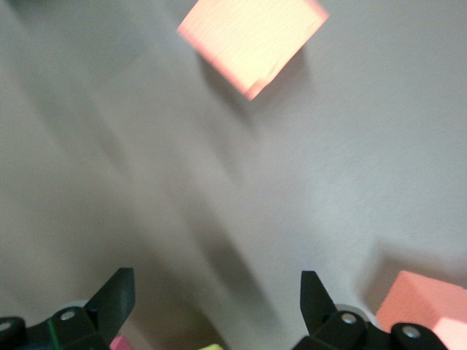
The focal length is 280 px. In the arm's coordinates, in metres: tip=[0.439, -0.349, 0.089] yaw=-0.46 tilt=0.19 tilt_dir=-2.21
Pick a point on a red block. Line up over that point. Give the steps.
Red block: pixel (430, 302)
Going straight down, the gripper lands at: (227, 217)
Offset right in the picture: about 0.165 m
Offset up in the picture: about -0.059 m
Picture right, in the arm's axes = (cos(yaw), sin(yaw)) = (cos(-0.46), sin(-0.46)) = (0.896, -0.444)
Picture up, in the arm's axes = (-sin(yaw), cos(yaw)) = (0.444, 0.896)
Move = offset right * picture right + offset up * picture up = 0.165 * (0.896, -0.444) + (-0.059) * (0.444, 0.896) = (0.122, -0.126) m
New position = tip + move = (0.439, -0.349) + (0.122, -0.126) = (0.561, -0.475) m
Distance to move = sqrt(0.122^2 + (-0.126)^2) = 0.175 m
Lined up before the move (within 0.02 m)? 0.175 >= 0.02, so no
